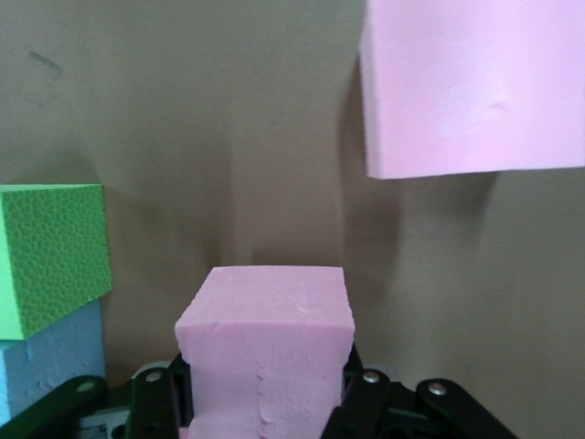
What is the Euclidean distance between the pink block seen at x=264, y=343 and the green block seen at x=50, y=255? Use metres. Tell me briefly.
Straight line: 0.109 meters.

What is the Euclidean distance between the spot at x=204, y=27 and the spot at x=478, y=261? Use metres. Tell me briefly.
Straight line: 0.175 meters.

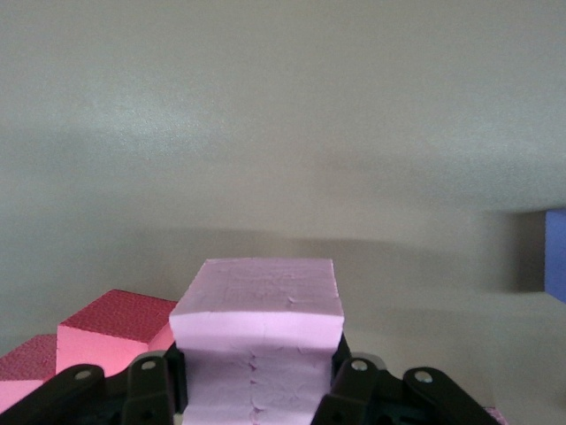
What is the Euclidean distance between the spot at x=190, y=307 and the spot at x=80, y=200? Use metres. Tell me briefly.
Straight line: 0.186 meters.

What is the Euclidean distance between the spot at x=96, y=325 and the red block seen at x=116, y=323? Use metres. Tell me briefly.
Straight line: 0.011 meters.

